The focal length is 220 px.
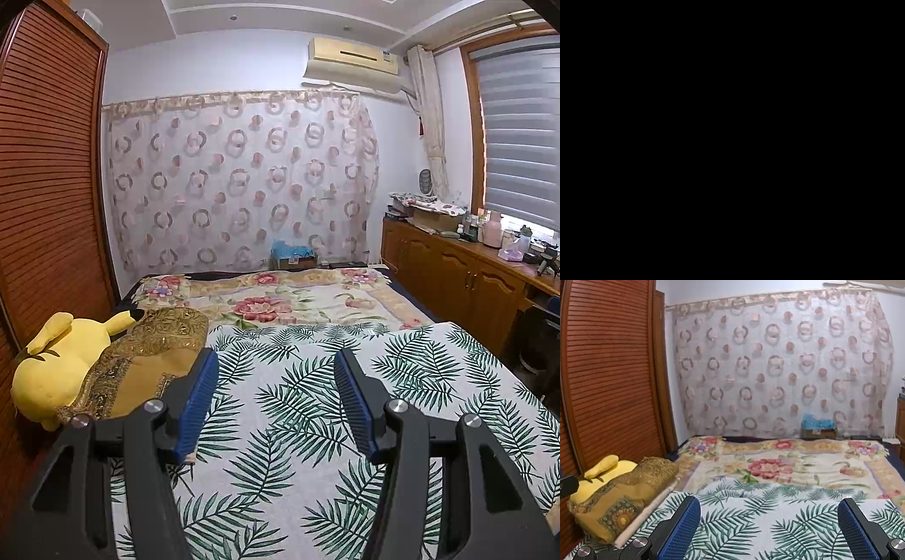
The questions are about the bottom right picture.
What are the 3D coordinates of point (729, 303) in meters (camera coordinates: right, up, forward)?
(-0.076, 1.205, 2.000)

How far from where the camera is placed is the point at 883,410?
70.02 inches

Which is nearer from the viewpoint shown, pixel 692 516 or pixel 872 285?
pixel 692 516

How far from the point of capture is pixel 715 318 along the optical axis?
2.079 metres

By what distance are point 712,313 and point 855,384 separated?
1.617 metres

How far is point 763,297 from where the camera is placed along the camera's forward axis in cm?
189.2

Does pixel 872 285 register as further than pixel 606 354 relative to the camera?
Yes

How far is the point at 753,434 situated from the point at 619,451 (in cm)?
146.6

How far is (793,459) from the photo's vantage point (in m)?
1.234

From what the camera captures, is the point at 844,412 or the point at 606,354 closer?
the point at 606,354

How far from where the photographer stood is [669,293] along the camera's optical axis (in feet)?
7.101

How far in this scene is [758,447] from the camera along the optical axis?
4.799 feet

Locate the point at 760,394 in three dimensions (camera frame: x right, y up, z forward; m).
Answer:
(0.272, 0.261, 2.143)

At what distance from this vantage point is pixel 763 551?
0.317 metres

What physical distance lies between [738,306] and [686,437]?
1560 millimetres

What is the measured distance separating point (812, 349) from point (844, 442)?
1.014 meters

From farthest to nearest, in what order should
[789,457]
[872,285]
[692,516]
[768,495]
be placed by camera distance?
1. [872,285]
2. [789,457]
3. [768,495]
4. [692,516]

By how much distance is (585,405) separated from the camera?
855 millimetres

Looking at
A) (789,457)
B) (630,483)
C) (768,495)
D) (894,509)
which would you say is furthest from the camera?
(789,457)

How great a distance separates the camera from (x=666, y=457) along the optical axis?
4.495ft

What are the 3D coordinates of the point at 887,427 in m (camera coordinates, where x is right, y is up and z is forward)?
(1.586, -0.048, 1.802)

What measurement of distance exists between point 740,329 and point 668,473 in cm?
184.6

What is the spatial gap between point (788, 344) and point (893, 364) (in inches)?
43.15
